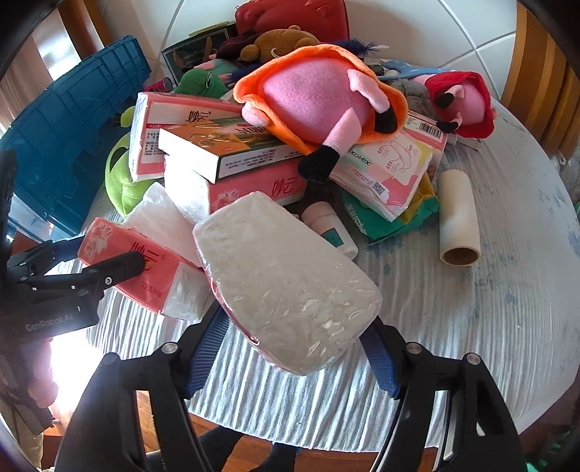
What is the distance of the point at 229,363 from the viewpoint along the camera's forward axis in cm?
18.5

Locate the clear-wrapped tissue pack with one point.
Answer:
(286, 280)

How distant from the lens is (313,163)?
0.14m

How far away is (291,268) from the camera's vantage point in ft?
0.33

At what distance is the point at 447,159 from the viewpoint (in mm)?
252

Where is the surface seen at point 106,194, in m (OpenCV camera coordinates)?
(-0.412, -0.116, 0.365)

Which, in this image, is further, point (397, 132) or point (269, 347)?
point (397, 132)

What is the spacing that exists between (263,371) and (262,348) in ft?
0.40

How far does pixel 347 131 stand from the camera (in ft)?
0.43

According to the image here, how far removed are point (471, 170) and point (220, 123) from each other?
343 mm

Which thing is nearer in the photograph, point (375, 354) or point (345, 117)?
point (375, 354)

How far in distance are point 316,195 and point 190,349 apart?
212 millimetres

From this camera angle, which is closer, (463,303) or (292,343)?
(292,343)

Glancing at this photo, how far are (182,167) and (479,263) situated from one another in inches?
12.08

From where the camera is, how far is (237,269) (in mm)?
98

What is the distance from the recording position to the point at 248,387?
0.565 ft

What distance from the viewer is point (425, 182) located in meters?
0.19

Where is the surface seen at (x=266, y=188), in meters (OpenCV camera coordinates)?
(-0.019, -0.047, 0.179)
